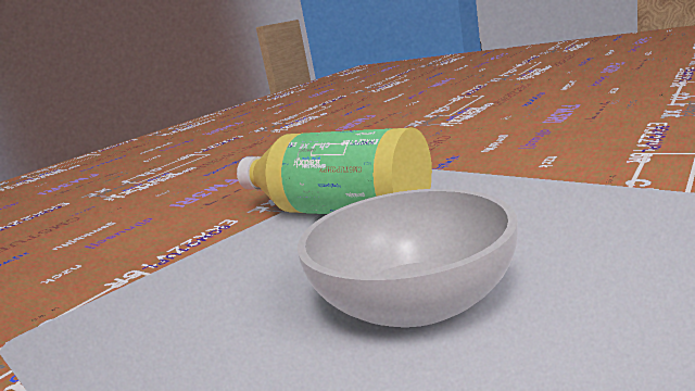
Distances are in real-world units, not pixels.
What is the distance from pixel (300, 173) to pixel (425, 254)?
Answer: 13.4 cm
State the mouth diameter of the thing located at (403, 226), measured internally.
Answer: 10.8 cm
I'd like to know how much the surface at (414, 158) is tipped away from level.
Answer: 90°
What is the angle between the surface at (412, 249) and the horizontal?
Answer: 43°
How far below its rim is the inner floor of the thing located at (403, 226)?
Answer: 3.9 cm
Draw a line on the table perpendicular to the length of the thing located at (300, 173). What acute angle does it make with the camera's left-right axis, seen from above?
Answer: 55°
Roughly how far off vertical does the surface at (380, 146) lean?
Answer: 55°
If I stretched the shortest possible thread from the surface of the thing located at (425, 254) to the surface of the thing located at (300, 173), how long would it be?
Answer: 3.3 cm
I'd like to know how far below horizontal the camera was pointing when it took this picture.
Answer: 18°
